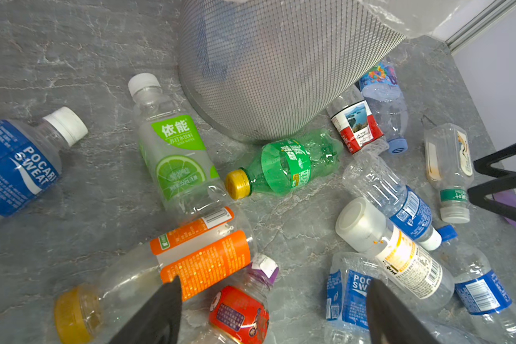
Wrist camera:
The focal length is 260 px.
A grasp on the lime-labelled bottle @ column 179, row 163 requires a jaw opening of about 58 millimetres.
As far as I can tell, the lime-labelled bottle @ column 179, row 163 is 249 millimetres from the camera.
Looking through the camera, the green bottle @ column 302, row 158 is about 308 millimetres away.
Judging from the image, the lime-labelled bottle @ column 179, row 163 is about 160 millimetres long.
